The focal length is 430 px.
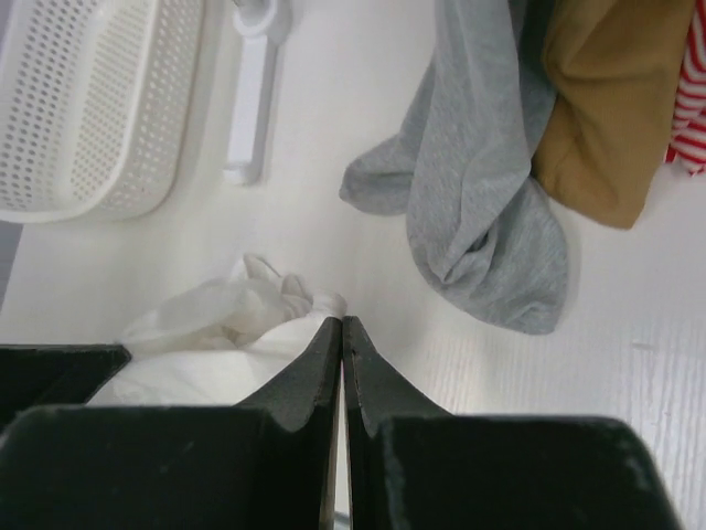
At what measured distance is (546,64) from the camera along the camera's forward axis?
10.16 inches

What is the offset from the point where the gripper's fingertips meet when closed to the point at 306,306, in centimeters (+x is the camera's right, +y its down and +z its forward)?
(-3.7, 1.3, 23.2)

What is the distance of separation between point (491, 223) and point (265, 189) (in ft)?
0.770

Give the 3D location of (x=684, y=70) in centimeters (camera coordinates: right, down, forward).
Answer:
(17.8, -10.6, 22.9)

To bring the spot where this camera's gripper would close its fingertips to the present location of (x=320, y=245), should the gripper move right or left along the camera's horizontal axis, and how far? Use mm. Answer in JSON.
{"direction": "left", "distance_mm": 26}

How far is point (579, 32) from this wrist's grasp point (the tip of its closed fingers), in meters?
0.201

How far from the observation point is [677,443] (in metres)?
0.276

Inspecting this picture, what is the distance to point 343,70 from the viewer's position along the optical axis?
425 millimetres

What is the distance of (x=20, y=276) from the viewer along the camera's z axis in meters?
0.567

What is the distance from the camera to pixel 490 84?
0.208 m

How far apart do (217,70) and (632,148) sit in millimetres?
426

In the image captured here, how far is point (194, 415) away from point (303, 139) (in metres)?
0.420

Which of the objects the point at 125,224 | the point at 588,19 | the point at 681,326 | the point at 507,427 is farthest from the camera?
the point at 125,224

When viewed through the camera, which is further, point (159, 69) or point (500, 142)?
point (159, 69)

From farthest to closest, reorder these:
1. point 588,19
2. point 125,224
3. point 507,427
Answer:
point 125,224
point 588,19
point 507,427

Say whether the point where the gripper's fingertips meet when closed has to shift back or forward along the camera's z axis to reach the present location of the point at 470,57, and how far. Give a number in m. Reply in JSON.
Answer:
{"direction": "forward", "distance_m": 0.057}

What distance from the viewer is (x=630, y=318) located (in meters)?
0.298

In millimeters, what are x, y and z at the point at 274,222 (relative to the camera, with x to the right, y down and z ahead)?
(-77, -45, 424)

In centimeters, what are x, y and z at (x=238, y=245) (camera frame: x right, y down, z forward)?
(-11.5, -2.3, 43.6)

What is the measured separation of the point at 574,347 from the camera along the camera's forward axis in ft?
1.010

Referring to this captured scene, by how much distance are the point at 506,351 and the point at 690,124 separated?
19.3 cm

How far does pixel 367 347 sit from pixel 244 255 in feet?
1.088

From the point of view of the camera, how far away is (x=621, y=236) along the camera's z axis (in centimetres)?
30.9

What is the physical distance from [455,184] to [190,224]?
11.40 inches

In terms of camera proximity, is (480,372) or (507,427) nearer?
(507,427)

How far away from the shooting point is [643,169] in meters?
0.272

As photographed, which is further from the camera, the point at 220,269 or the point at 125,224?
the point at 125,224
